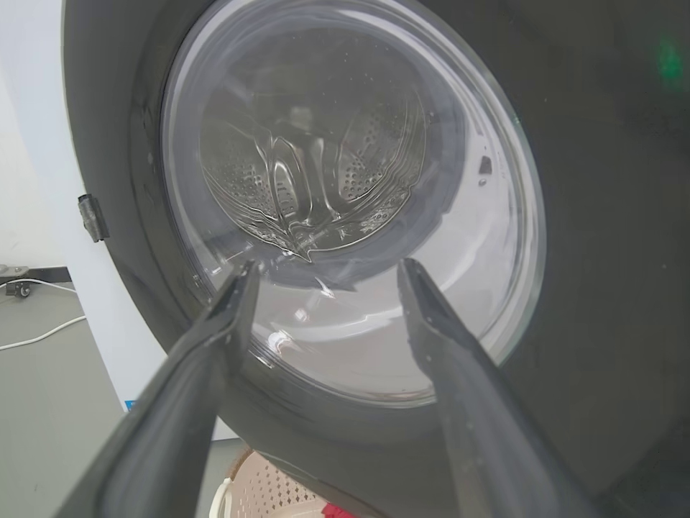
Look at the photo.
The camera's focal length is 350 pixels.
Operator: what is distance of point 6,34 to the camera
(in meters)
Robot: I'd estimate 0.274 m.
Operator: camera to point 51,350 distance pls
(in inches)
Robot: Estimated at 31.3 in.
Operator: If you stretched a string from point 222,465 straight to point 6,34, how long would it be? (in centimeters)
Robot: Looks like 62.6 cm.
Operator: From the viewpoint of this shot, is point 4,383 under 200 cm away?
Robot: Yes
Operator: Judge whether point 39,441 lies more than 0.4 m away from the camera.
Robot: Yes
